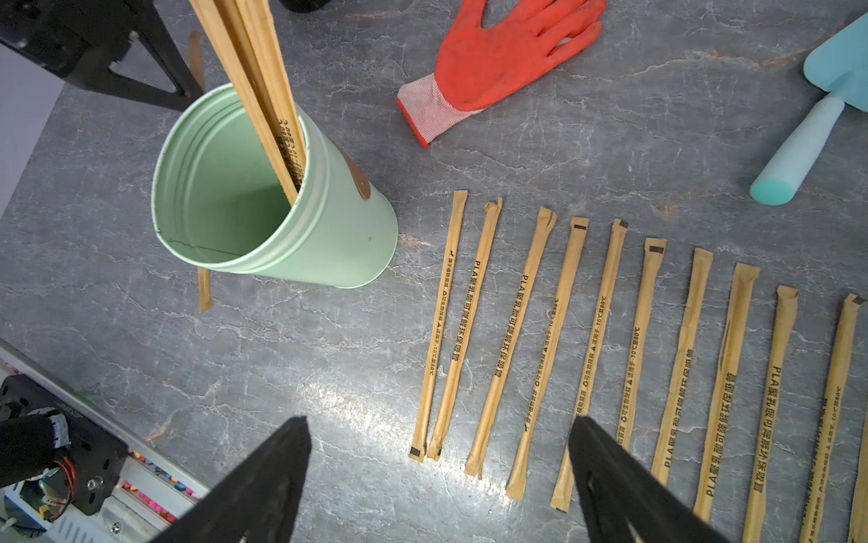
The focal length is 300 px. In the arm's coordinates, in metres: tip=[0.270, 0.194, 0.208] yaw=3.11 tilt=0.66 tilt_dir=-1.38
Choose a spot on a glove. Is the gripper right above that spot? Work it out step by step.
Glove: pixel (492, 61)
Spot straight below the gripper: (472, 363)
Gap right in the image ≈ 0.024 m
Gap up in the image ≈ 0.279 m
Image right, in the arm's axes = (cos(yaw), sin(yaw)) = (cos(3.11), sin(3.11)) = (-1.000, 0.032)
Image up, in the arm's axes = (-sin(yaw), cos(yaw)) = (-0.032, -1.000)
Move = gap right × image right + gap up × image up = 0.024 × (-1.000, 0.032) + 0.279 × (-0.032, -1.000) = (-0.033, -0.278) m
Target = tip + move = (0.270, 0.194) + (-0.033, -0.278) = (0.237, -0.084) m
Distance to move = √((-0.033)² + (-0.278)²) = 0.280 m
Lined up (within 0.02 m)? 0.280 ≥ 0.02, so no
